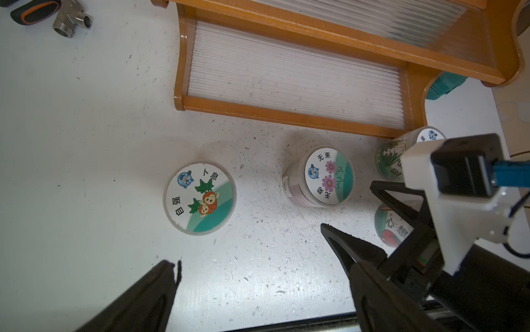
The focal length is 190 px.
| the flower-lid container located at [326, 176] left or right of hand | Right. |
| remaining stroke from the jaw tips to the flower-lid container located at [326, 176] | 16.2 centimetres. |
| L/R offset from the gripper to the red-lid container located at [392, 227] | Right by 22.3 centimetres. |
| measured fingertip distance to the carrot-lid container located at [199, 198] | 14.5 centimetres. |
| the red-lid container located at [392, 227] distance along gripper axis | 17.9 centimetres. |
